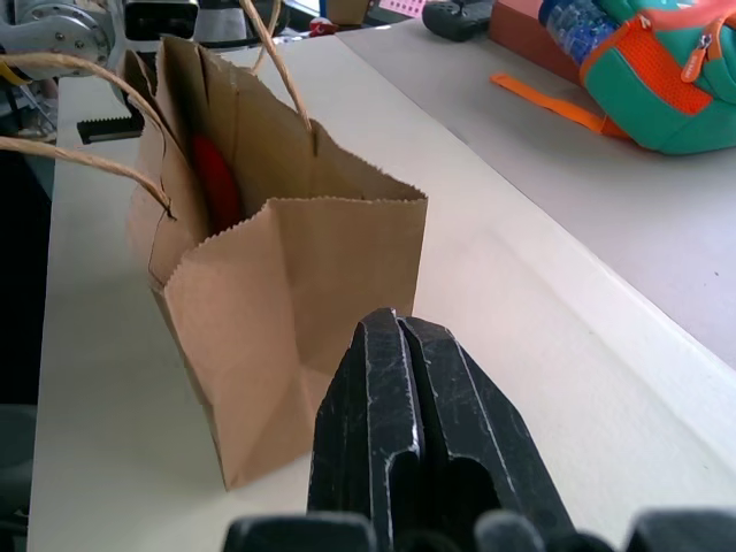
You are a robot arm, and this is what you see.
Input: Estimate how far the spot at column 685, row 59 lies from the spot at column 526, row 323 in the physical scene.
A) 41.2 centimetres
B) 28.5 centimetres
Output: B) 28.5 centimetres
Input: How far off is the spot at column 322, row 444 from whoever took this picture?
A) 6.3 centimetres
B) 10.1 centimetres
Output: A) 6.3 centimetres
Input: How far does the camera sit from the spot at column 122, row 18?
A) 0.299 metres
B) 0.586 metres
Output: A) 0.299 metres
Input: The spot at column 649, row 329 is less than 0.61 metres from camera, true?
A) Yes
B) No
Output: A) Yes
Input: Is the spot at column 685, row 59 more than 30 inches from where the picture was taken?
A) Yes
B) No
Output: B) No
